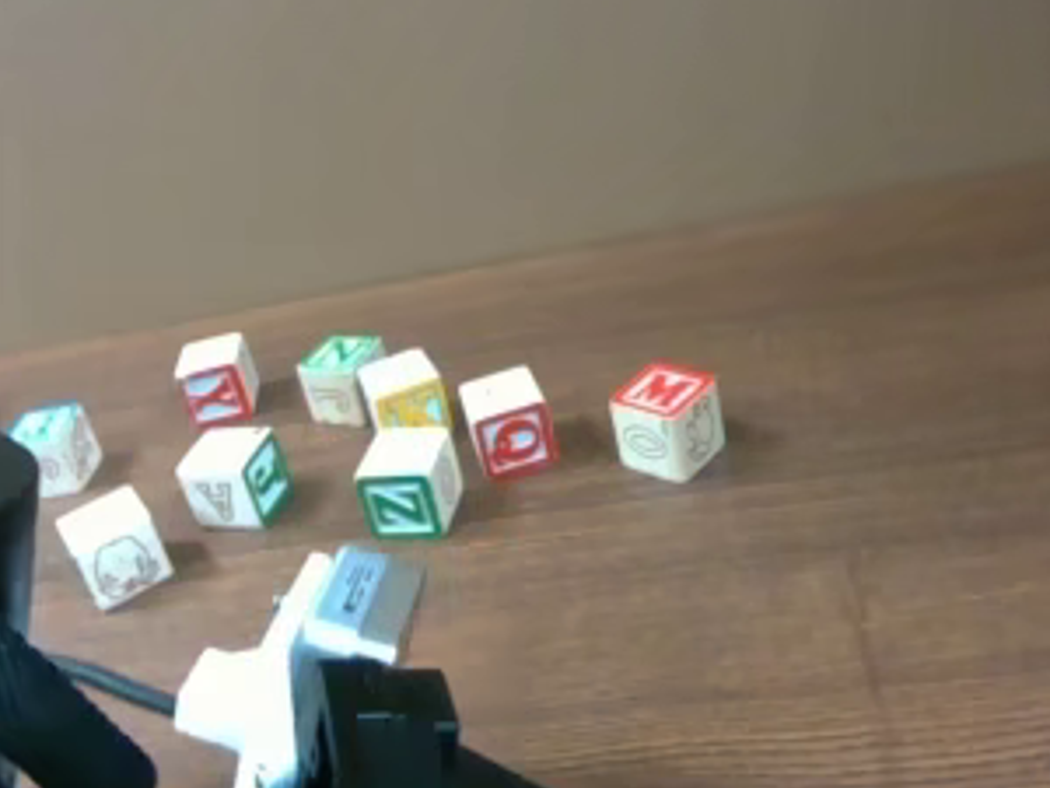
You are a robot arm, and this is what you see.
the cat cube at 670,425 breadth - 4 centimetres.
